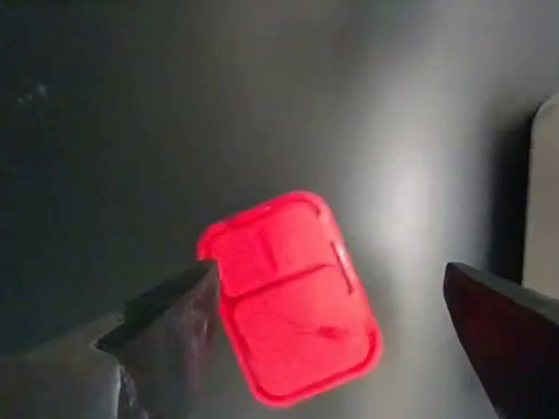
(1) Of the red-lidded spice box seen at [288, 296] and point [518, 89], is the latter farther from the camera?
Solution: yes
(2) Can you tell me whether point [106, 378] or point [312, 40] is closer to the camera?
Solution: Of point [106, 378] and point [312, 40], the lower depth value goes to point [106, 378].
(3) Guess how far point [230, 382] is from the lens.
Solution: The camera is separated from point [230, 382] by 20.5 centimetres.
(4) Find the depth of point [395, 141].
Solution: In this image, the depth of point [395, 141] is roughly 21.1 centimetres.
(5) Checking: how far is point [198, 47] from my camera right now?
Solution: Point [198, 47] lies at roughly 22.3 centimetres from the camera.
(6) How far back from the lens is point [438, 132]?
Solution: In this image, the depth of point [438, 132] is roughly 21.0 centimetres.
